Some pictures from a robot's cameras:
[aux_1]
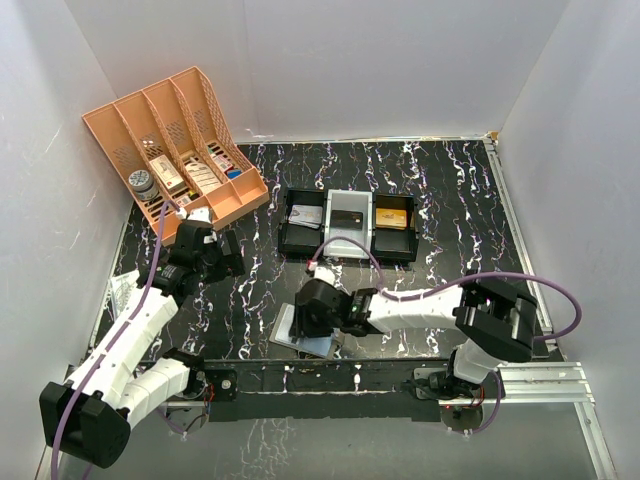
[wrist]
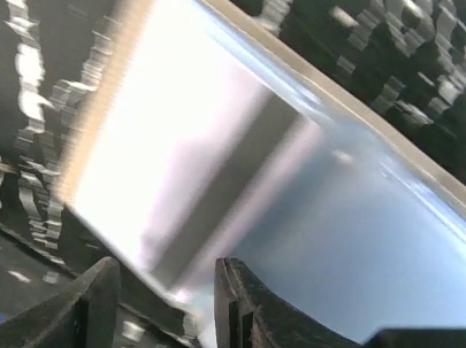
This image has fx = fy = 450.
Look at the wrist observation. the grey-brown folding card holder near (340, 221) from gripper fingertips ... 2.2 inches.
